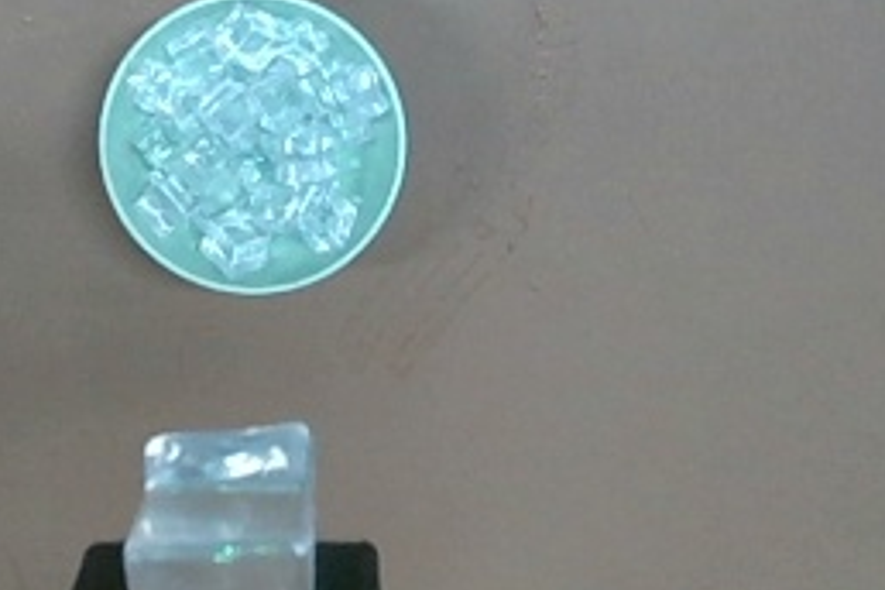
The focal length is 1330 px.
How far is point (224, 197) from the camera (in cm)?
59.6
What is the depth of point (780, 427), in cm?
65.1
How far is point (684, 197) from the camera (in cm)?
63.4
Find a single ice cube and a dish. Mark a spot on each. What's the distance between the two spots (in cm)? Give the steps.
Single ice cube: pixel (228, 553), depth ≈ 14.6 cm
Dish: pixel (255, 149), depth ≈ 59.3 cm
Difference across the image ≈ 4.3 cm
Depth difference = 59.3 - 14.6 = 44.7 cm
Straight-line distance = √(difference across the image² + depth difference²) = √(4.3² + 44.7²) = 44.9 cm
